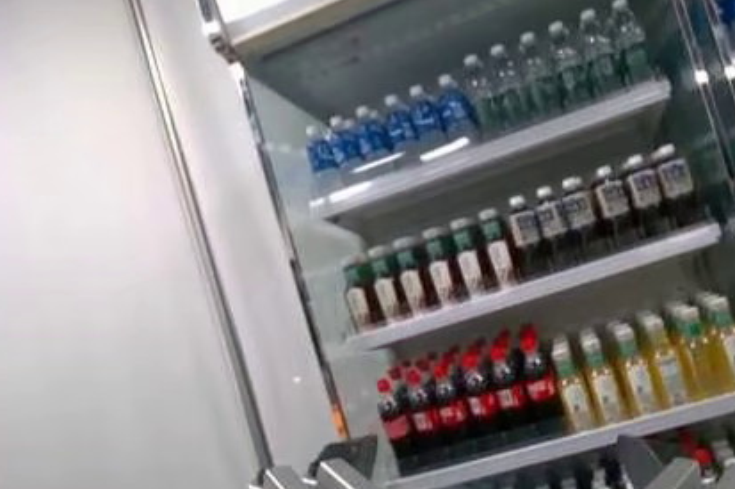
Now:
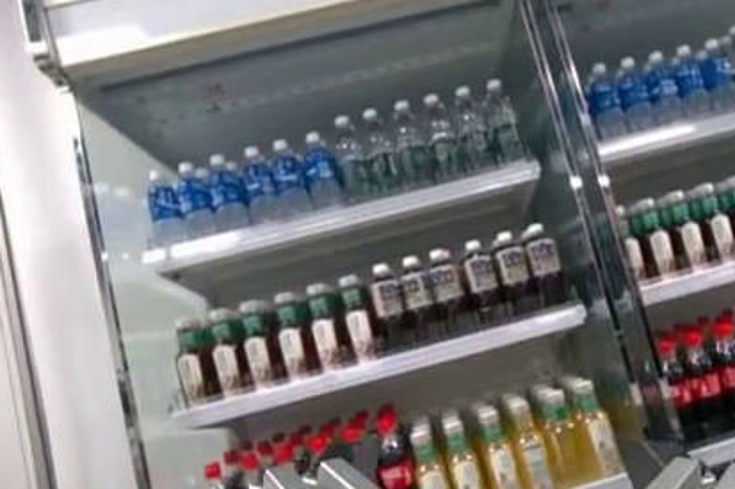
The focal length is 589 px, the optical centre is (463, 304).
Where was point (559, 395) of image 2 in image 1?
[694, 312]
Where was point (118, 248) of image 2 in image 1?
[289, 199]
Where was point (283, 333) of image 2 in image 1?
[433, 265]
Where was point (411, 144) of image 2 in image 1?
[539, 76]
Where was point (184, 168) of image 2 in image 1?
[335, 121]
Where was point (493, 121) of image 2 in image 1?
[620, 42]
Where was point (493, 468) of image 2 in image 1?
[630, 381]
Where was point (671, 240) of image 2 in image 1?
out of view
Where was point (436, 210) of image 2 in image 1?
[566, 139]
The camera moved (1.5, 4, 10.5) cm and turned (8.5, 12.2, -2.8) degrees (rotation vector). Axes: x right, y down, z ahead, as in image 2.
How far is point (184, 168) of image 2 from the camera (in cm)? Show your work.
In image 1: (335, 121)
Lens distortion: small
With the camera's turn undone = (335, 121) rotated by (-8.5, -12.2, 2.8) degrees = (210, 195)
Shift in y = 195 - 168 = 27 px
Pixels from centre = 195 - 304 = -109 px
Depth = (focal length · move down - pixels from centre · move ahead) / shift = (589 · 4 - (-109) · 10.5) / 27 = (2356 - (-1144.5)) / 27 = 3500.5 / 27 = 129.6 cm
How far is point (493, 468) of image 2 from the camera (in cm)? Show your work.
In image 1: (630, 381)
Lens distortion: small
With the camera's turn undone = (630, 381) rotated by (-8.5, -12.2, 2.8) degrees = (497, 473)
Shift in y = 473 - 468 = 5 px, too small to triangulate
Estimated depth ≈ 121.6 cm
